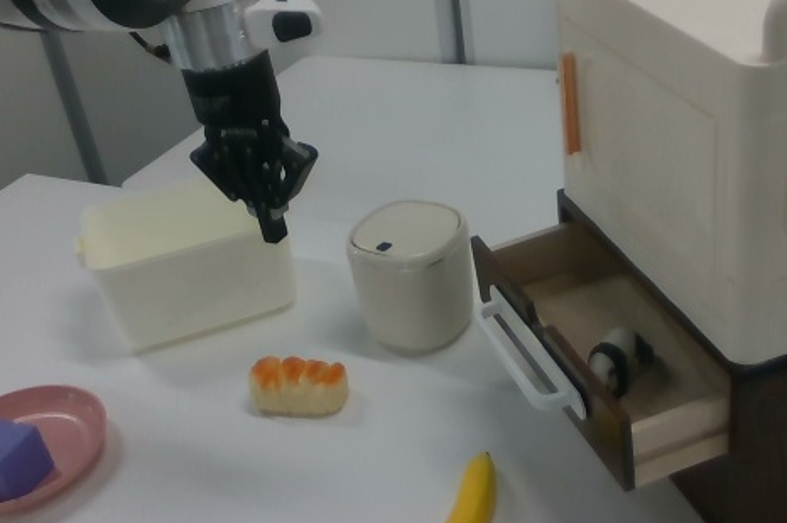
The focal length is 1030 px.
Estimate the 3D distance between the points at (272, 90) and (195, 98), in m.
0.065
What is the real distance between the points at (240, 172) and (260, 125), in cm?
5.5
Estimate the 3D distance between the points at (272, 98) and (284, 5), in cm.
8.0
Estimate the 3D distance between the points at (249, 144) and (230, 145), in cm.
2.3
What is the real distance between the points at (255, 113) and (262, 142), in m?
0.032
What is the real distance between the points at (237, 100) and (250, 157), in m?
0.058
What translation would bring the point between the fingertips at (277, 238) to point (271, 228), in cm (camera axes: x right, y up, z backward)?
-0.3, 0.8, 2.0
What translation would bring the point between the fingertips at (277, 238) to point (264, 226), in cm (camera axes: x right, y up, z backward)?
-1.0, 1.0, 1.7
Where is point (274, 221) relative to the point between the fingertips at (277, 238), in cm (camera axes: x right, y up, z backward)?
0.0, 1.4, 2.1
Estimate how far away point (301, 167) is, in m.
0.881
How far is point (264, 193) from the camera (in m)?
0.918
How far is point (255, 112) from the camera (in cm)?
86.2
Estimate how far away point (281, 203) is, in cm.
91.5
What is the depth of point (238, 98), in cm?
85.1
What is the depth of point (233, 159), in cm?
90.4
